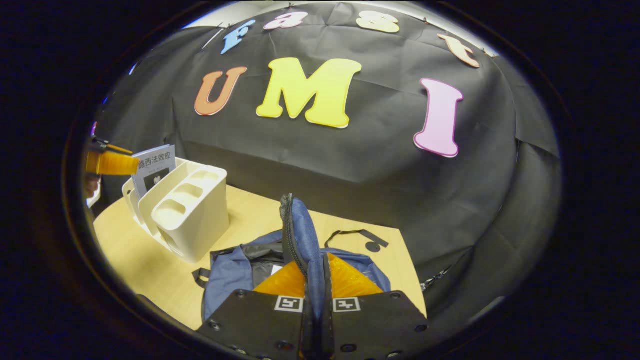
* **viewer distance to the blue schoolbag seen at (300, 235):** 13.3 cm
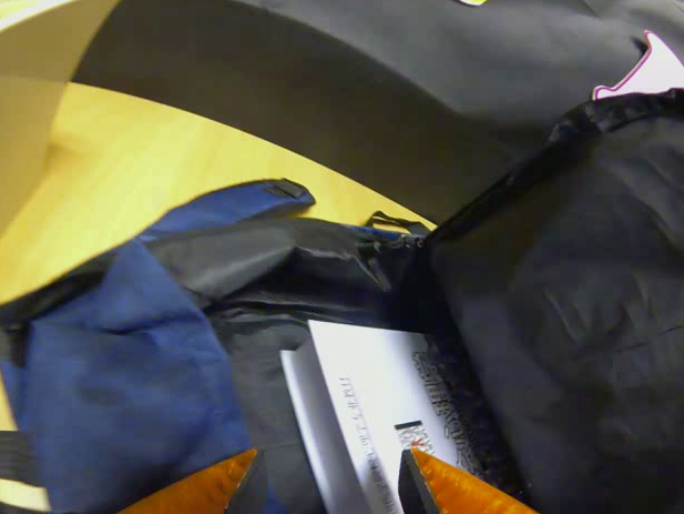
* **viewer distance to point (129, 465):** 8.7 cm
